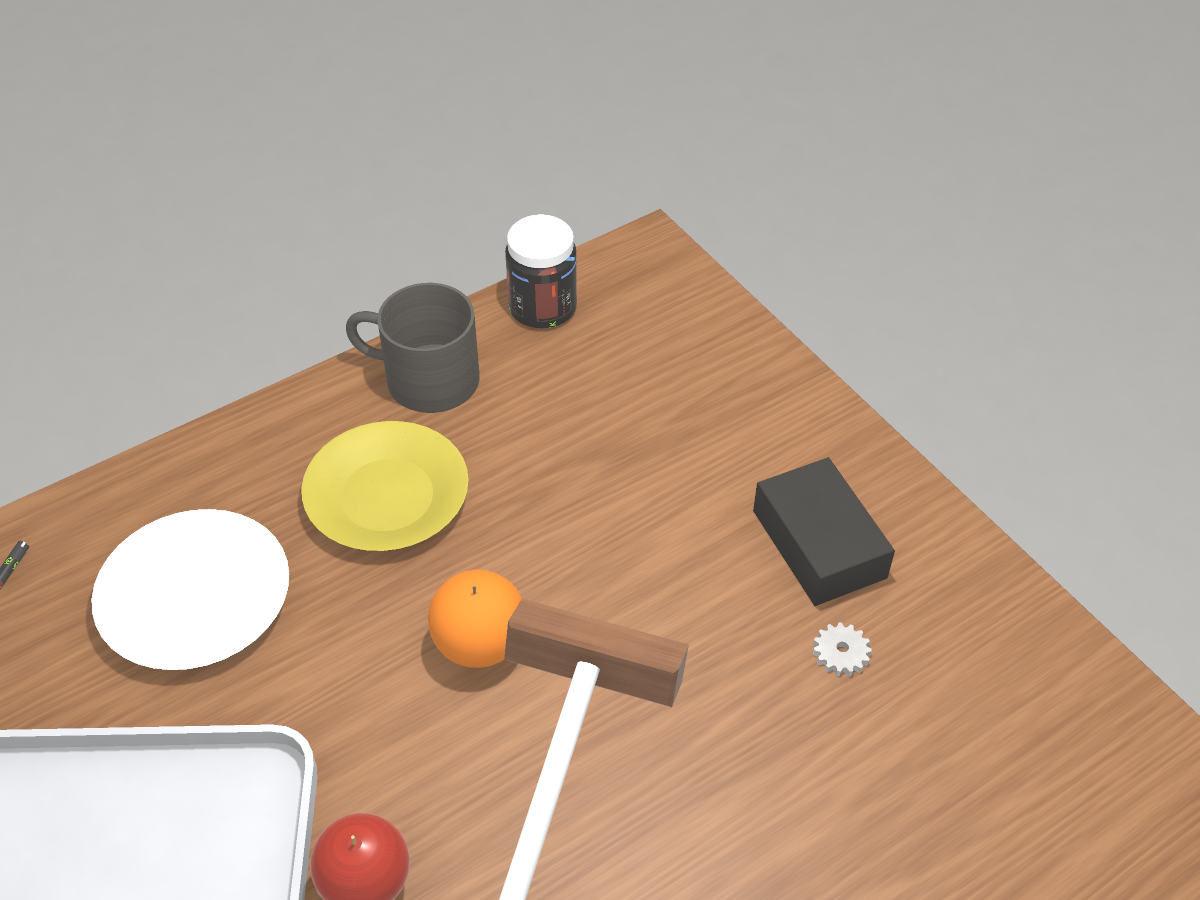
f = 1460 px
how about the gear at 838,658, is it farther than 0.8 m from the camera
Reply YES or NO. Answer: YES
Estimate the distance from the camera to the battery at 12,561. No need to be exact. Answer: 1.2 m
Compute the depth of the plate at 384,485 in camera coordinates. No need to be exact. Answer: 1.3 m
